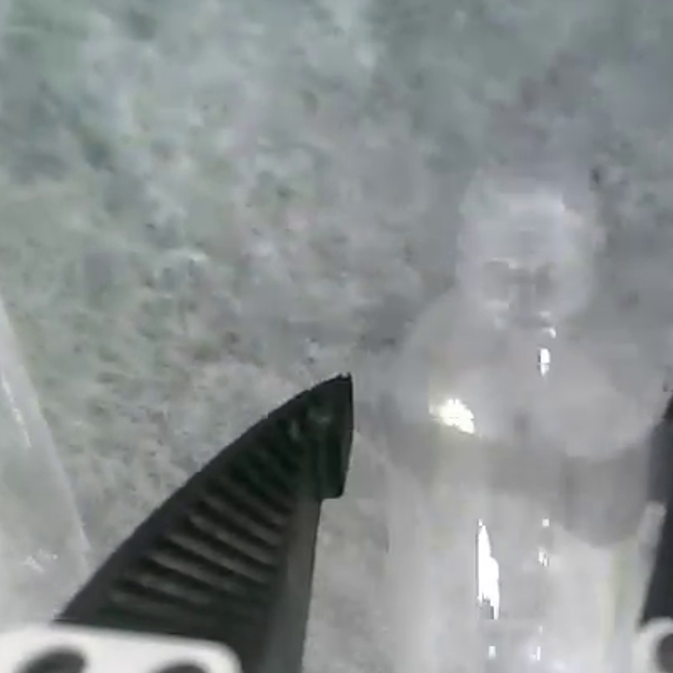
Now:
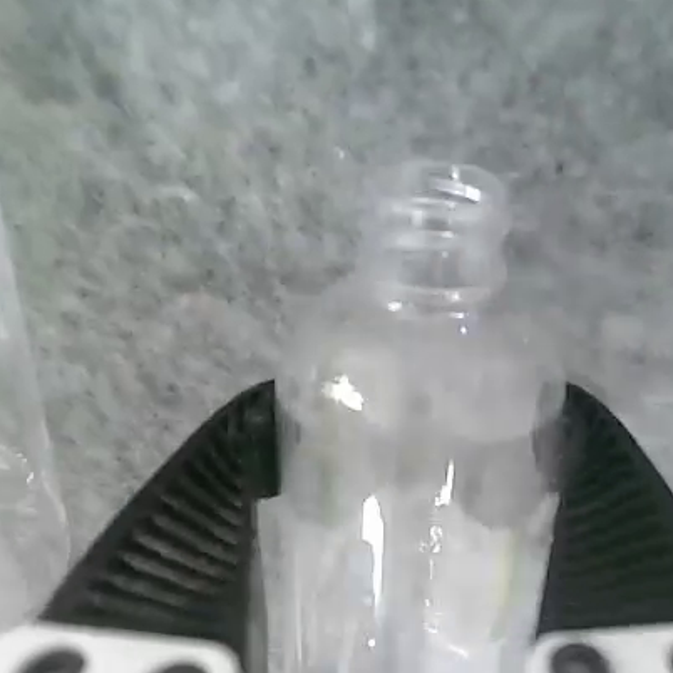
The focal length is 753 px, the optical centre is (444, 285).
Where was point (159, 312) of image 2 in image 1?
[189, 387]
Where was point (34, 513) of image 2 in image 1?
hidden
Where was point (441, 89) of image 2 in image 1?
[451, 104]
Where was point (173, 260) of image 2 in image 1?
[193, 329]
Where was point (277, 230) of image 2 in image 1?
[296, 280]
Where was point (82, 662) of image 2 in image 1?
on the gripper
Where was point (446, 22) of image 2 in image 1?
[448, 28]
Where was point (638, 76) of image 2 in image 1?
[666, 57]
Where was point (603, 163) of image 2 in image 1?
[640, 158]
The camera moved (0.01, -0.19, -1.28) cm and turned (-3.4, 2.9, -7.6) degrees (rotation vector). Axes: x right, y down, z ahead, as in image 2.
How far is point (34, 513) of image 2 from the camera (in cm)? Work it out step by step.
Same point in image 1: hidden, so can't triangulate
Estimated depth ~ 17.6 cm
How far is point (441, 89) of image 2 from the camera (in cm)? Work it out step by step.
Same point in image 1: (451, 104)
Lens distortion: small
Corrected for the turn = (451, 104) rotated by (3.4, -2.9, 7.6) degrees = (440, 56)
Shift in y = 56 - 89 = -33 px
Pixels from centre = 56 - 285 = -229 px
Depth = (focal length * move down - pixels from centre * move ahead) / shift = (753 * (-0.19) - (-229) * (-1.28)) / (-33) = (-143.07 - 293.12) / (-33) = -436.19 / (-33) = 13.2 cm
